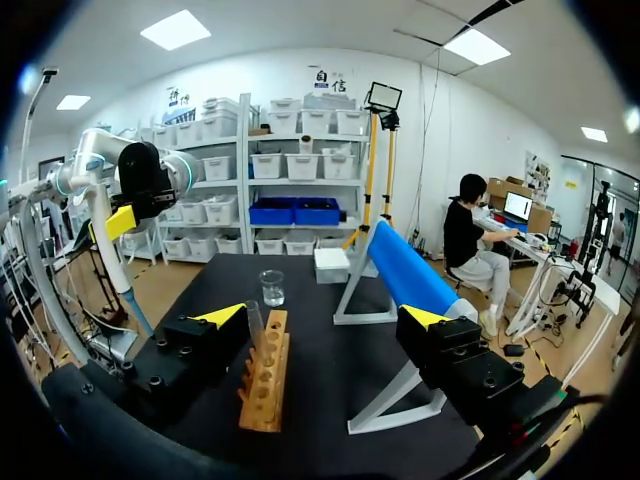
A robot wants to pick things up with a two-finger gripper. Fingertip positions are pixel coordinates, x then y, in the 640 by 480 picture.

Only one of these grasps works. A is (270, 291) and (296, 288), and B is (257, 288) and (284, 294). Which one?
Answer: B

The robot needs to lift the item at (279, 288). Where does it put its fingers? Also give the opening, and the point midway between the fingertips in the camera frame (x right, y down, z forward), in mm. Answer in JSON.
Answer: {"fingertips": [[257, 290], [288, 289]], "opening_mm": 85, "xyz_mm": [-135, 149, 532]}

